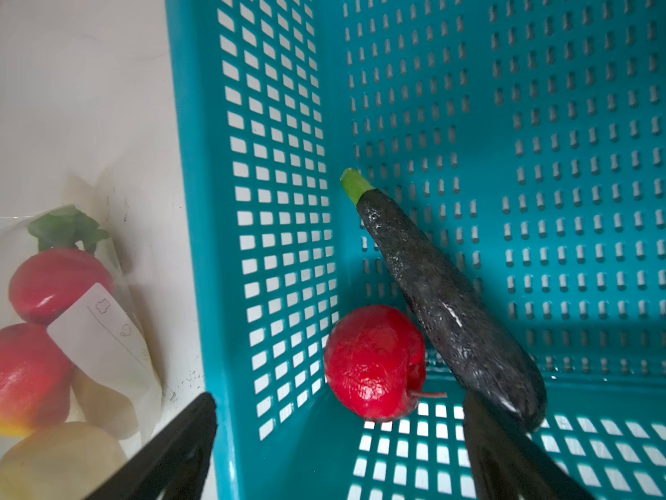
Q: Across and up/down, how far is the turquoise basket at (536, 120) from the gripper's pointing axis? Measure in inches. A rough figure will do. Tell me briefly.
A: You'd move 5 inches right and 3 inches up.
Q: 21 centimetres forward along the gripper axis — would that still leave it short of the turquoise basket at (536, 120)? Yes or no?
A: no
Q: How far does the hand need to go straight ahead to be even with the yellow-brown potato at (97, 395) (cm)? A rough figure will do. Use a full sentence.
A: Counting only the direction the gripper points, the yellow-brown potato at (97, 395) is ahead of the jaw tips by 9 centimetres.
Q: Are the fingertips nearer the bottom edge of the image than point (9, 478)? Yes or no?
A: No.
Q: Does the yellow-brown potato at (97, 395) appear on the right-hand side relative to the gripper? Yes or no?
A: no
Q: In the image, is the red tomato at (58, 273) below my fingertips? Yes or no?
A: No.
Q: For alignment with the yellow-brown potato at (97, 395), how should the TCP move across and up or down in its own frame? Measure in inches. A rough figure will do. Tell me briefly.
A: It's 7 inches left and 4 inches down.
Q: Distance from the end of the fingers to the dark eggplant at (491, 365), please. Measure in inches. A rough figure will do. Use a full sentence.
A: Measured from the fingertips, the dark eggplant at (491, 365) is 4 inches away.
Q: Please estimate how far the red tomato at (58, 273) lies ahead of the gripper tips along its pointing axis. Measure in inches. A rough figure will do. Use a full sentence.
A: The fingertips would draw even with the red tomato at (58, 273) after a forward move of 5 inches.
